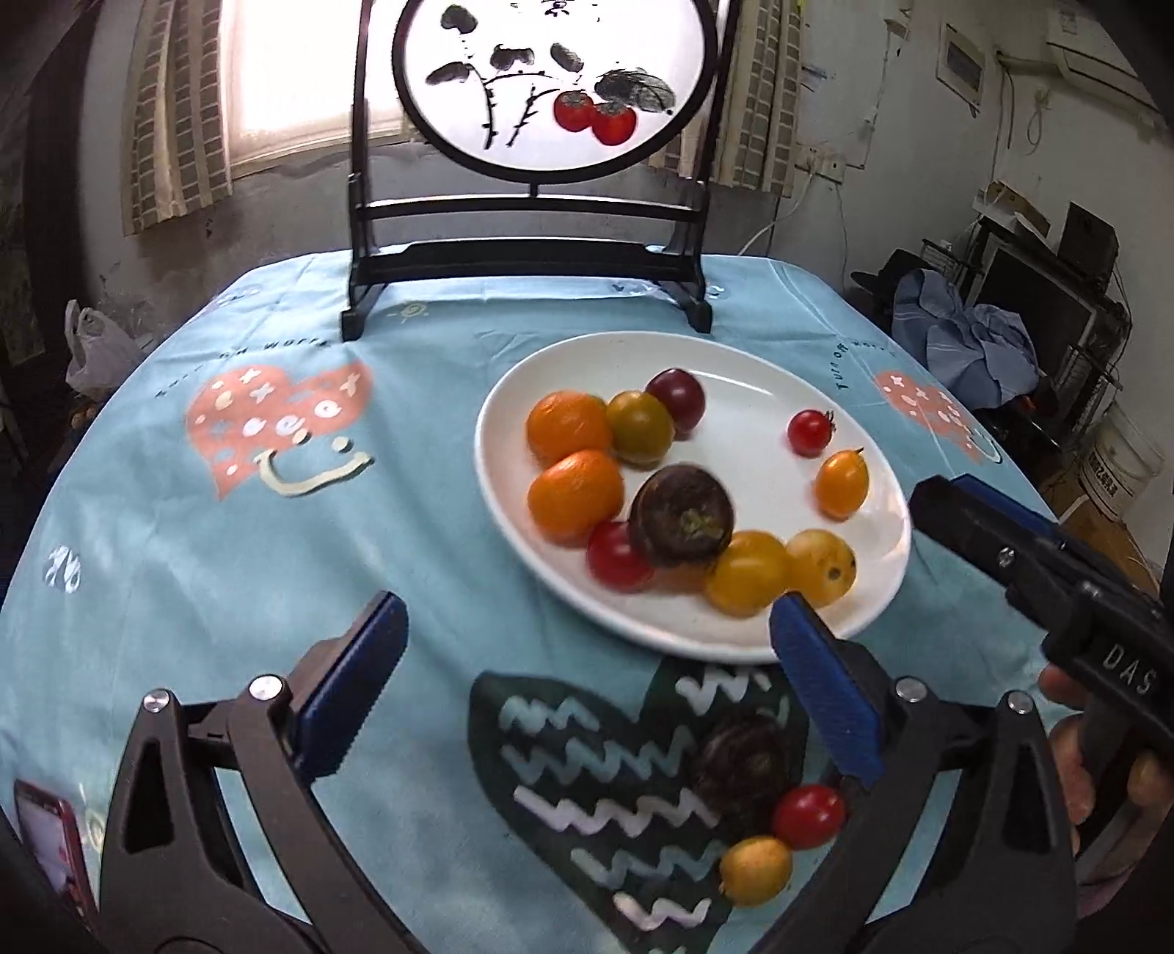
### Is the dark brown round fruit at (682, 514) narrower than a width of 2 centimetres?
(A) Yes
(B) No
(B) No

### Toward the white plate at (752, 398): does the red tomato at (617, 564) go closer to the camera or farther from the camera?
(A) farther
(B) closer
(A) farther

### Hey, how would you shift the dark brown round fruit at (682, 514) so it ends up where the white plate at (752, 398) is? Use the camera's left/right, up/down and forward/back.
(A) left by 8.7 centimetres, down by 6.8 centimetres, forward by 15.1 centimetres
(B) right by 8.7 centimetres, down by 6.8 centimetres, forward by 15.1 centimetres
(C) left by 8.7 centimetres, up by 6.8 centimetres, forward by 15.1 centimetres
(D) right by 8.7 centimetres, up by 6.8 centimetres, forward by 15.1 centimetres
(D) right by 8.7 centimetres, up by 6.8 centimetres, forward by 15.1 centimetres

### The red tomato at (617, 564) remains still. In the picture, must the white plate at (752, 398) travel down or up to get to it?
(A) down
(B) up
(A) down

